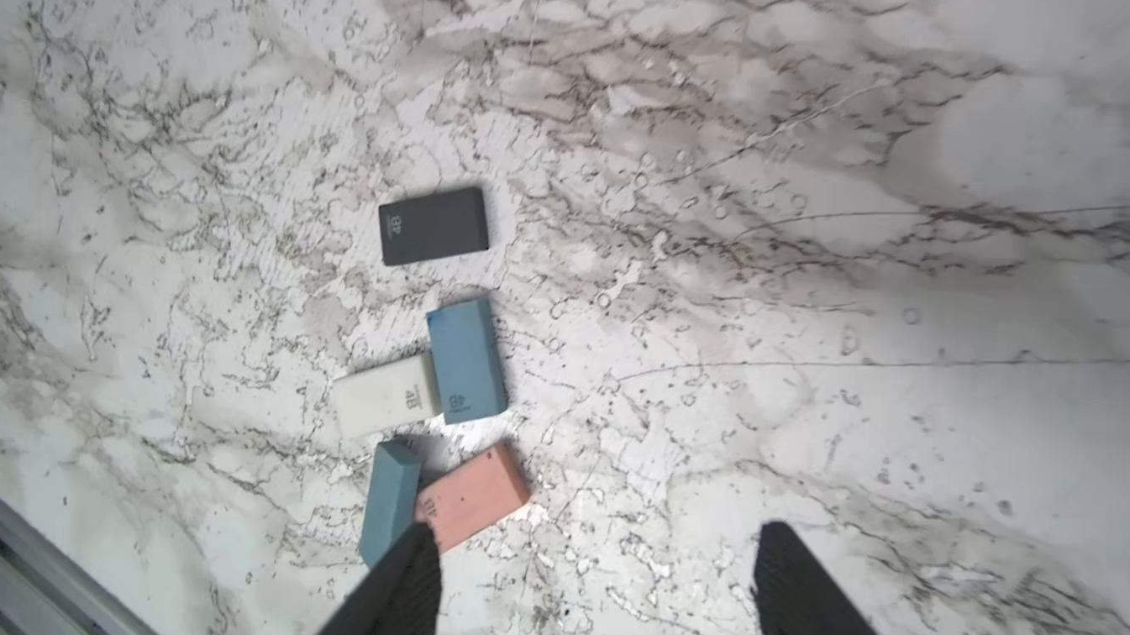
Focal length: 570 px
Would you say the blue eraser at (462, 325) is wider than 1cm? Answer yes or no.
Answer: yes
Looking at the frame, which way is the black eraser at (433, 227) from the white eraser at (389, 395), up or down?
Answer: up
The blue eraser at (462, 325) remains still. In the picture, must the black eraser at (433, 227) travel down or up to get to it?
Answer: down
